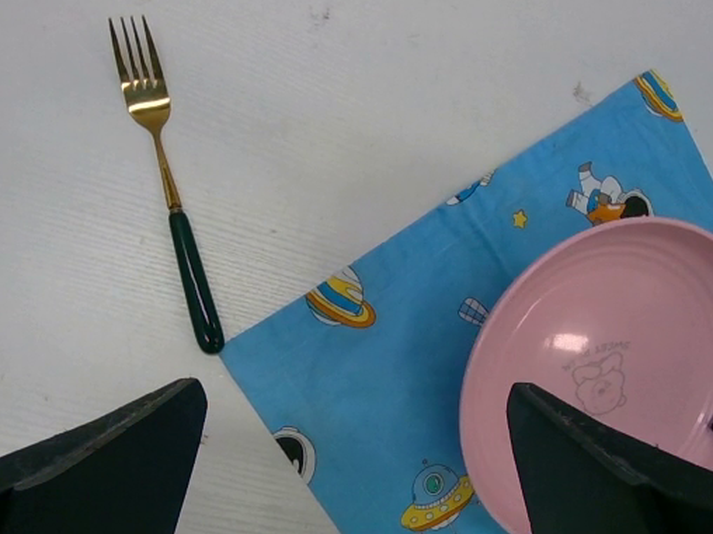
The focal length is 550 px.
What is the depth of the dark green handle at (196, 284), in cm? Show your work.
Physical span ≈ 8.4 cm
Edges: (178, 211), (213, 354)
Span in the image = √((213 − 178)² + (354 − 211)²) = 147 px
Distance = focal length × physical span / span in the image = 550 × 8.4 / 147 = 31.4 cm
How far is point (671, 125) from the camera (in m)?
0.422
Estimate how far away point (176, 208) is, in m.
0.314
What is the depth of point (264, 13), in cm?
33.7
